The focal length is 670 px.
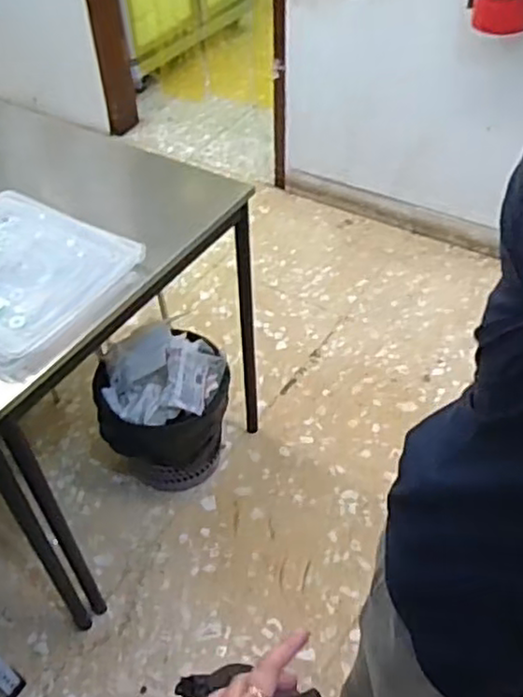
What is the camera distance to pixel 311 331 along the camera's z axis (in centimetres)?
210.1

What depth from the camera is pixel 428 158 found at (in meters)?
2.410

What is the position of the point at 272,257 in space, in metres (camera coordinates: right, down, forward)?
(0.033, -0.303, 2.346)

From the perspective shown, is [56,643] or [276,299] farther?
[276,299]

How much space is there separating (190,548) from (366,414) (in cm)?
61.1

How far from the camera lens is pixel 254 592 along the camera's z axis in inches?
58.76

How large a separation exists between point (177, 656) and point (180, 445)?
473mm

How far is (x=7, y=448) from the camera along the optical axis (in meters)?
1.019

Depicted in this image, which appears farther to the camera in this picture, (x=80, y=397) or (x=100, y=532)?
(x=80, y=397)

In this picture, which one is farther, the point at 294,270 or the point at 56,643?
the point at 294,270

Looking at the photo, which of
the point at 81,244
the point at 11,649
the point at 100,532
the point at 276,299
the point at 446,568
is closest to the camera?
the point at 446,568

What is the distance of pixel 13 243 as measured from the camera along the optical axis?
117.2cm

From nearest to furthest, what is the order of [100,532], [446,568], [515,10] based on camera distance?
1. [446,568]
2. [100,532]
3. [515,10]

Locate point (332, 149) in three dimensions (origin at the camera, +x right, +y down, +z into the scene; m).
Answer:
(0.246, -0.701, 2.508)

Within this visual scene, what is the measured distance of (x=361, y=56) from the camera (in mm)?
2283

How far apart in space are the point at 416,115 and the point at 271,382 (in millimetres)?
1069

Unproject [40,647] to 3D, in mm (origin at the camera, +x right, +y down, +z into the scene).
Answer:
(-484, 656, 1388)

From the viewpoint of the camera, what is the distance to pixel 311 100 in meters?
2.416

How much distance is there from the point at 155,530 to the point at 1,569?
1.227 feet

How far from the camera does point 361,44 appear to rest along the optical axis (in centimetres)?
225.7

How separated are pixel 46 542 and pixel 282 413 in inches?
32.98

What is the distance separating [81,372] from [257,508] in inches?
25.43

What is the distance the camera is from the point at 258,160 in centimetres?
280.6
